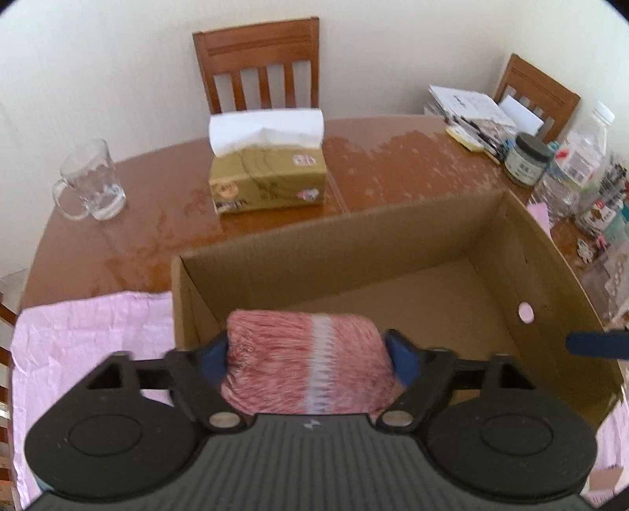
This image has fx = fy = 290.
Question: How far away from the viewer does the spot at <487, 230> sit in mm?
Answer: 263

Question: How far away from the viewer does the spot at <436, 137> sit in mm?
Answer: 466

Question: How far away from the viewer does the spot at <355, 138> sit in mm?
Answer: 444

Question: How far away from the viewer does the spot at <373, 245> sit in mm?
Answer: 226

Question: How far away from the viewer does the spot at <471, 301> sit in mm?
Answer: 274

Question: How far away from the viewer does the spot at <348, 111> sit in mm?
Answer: 992

